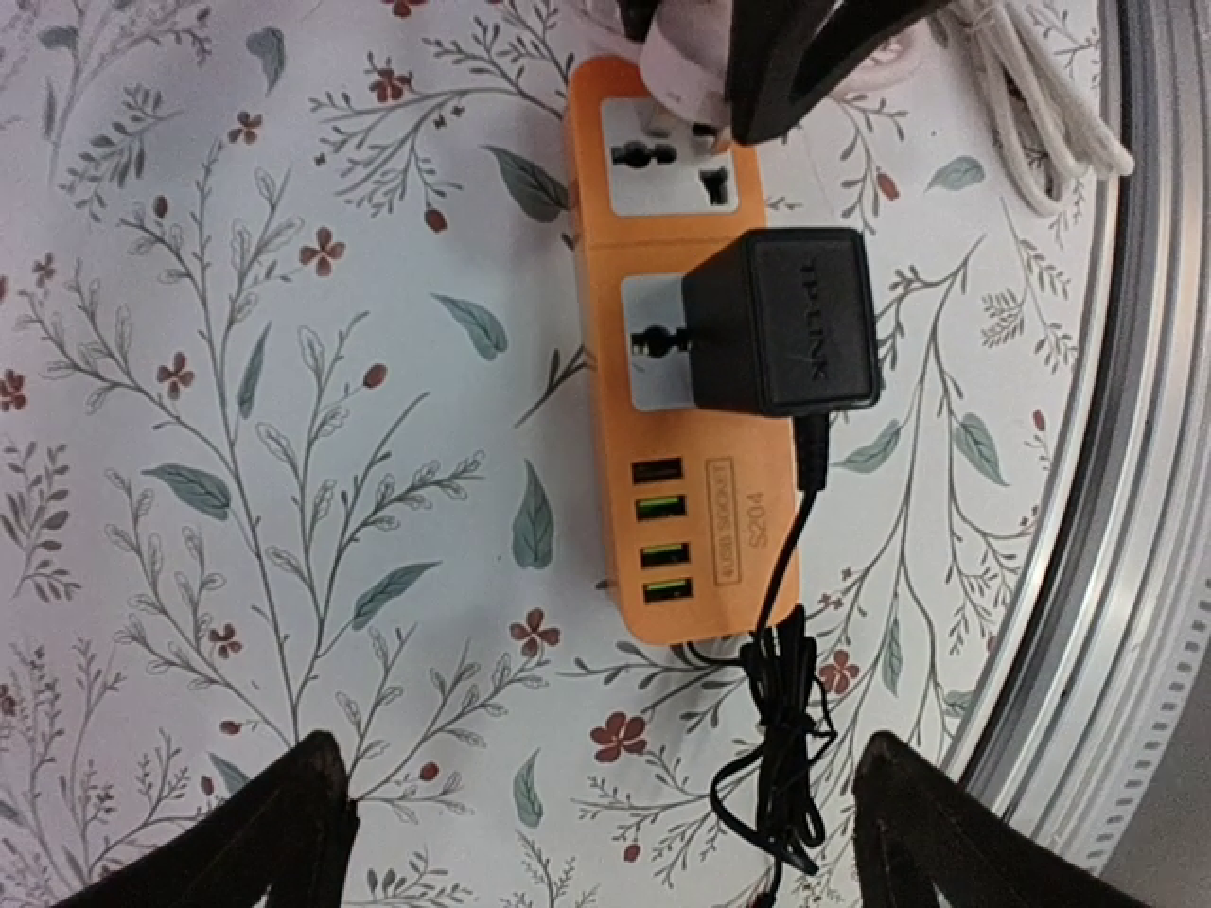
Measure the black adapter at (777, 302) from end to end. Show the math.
Physical span ≈ 3.4 cm
Edge pixels: (770, 230), (790, 414)
Span in pixels = √((790 - 770)² + (414 - 230)²) = 185 px
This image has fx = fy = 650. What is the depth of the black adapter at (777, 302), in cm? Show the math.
Depth = focal length × physical span / span in pixels = 650 × 3.4 / 185 = 11.9 cm
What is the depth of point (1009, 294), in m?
0.200
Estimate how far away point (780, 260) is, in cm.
11.0
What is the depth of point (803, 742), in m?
0.158
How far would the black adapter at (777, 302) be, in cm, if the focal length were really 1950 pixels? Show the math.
Depth = focal length × physical span / span in pixels = 1950 × 3.4 / 185 = 35.8 cm
